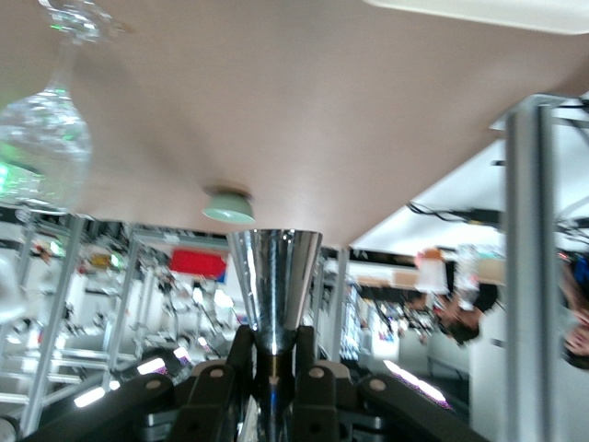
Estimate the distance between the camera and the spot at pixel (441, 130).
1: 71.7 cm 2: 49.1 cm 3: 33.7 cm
2
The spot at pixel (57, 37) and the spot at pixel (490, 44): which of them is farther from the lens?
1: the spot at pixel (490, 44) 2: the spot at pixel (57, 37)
2
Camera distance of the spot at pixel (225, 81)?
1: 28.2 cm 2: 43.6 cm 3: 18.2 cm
2
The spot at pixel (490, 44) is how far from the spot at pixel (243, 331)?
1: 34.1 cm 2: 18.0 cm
1
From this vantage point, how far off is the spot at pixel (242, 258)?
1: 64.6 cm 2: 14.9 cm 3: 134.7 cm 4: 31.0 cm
2
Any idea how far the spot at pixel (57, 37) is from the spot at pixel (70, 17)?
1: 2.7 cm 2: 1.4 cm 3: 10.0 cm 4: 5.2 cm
4
